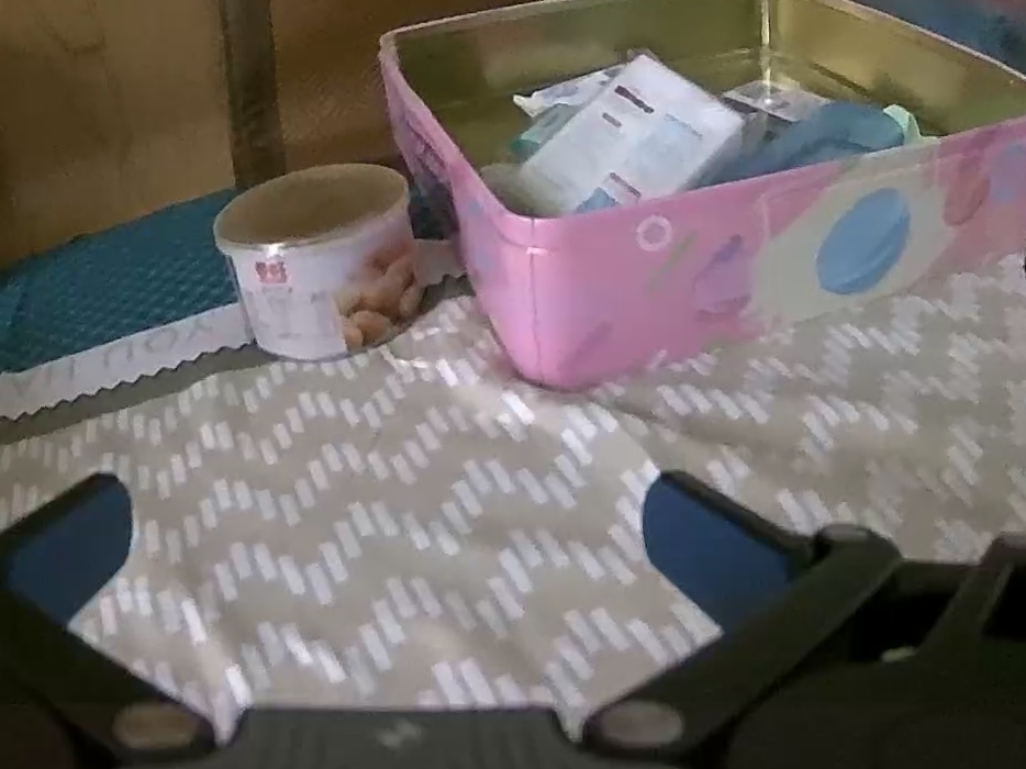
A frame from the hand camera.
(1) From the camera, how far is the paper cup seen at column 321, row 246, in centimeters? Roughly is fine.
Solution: 30cm
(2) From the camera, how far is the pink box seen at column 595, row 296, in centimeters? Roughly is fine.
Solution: 27cm
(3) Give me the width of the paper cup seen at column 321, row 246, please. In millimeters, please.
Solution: 71mm
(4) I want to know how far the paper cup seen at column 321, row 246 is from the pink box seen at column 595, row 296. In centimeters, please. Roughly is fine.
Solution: 10cm
